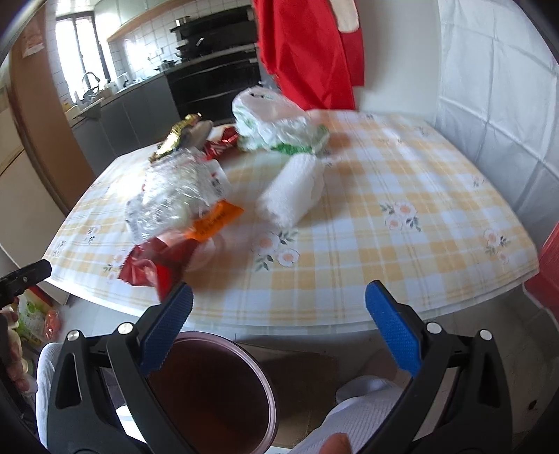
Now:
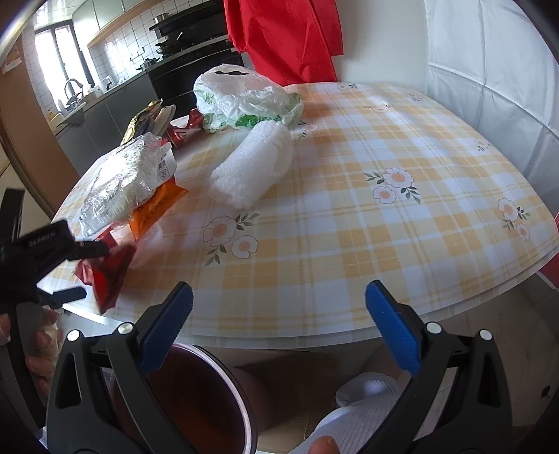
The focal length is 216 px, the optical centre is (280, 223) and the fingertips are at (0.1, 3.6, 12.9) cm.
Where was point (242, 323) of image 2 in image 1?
[289, 316]
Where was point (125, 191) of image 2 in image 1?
[187, 204]
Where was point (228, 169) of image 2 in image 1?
[279, 194]
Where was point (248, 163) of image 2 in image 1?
[294, 192]
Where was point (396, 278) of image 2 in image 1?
[399, 286]
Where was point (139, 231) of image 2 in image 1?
[199, 239]
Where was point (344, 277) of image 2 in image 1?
[363, 283]
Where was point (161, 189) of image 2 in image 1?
[218, 205]
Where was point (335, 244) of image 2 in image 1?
[357, 259]
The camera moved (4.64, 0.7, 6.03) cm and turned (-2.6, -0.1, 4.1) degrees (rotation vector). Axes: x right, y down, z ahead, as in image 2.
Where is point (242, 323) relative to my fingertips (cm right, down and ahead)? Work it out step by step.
Same point in image 1: (289, 316)
Lens distortion: too large to triangulate
Depth ≈ 15.5 cm
Right of the camera ≈ -3.0 cm
Down from the camera ≈ 7.9 cm
Offset = (right, down, depth) − fingertips = (-3.0, 7.9, 15.5) − (0.1, 3.6, 12.9) = (-3.1, 4.3, 2.6) cm
Is that point where the fingertips would close? no
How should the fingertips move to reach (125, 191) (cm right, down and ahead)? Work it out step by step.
Same point in image 1: (187, 204)
Lens distortion: too large to triangulate
Depth ≈ 18.5 cm
Right of the camera ≈ -16.5 cm
Down from the camera ≈ -3.4 cm
Offset = (right, down, depth) − fingertips = (-16.5, -3.4, 18.5) − (0.1, 3.6, 12.9) = (-16.6, -7.0, 5.6) cm
Is that point where the fingertips would close? no
